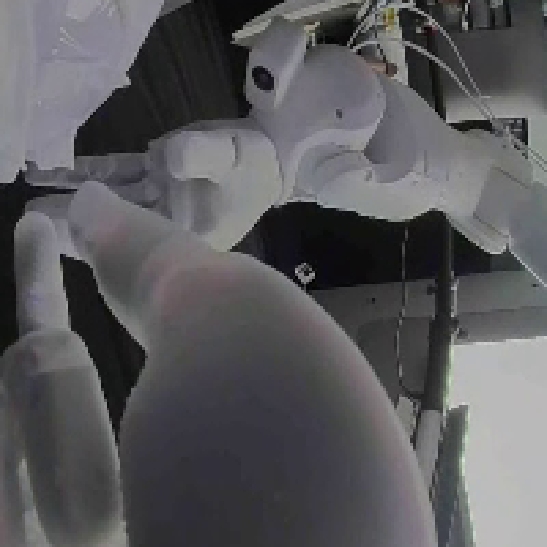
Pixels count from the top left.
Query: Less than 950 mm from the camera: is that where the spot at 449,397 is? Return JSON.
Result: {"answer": true}
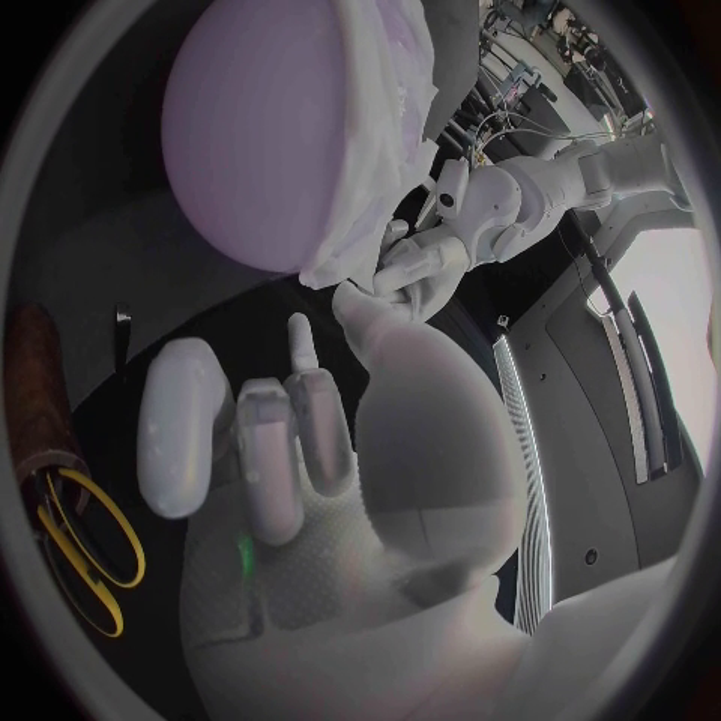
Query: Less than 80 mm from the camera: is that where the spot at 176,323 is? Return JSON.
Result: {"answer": false}
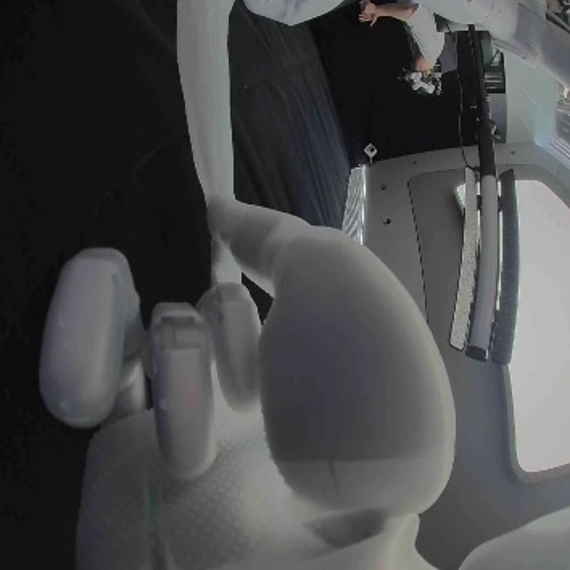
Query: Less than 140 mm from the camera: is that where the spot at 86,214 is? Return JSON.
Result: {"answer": false}
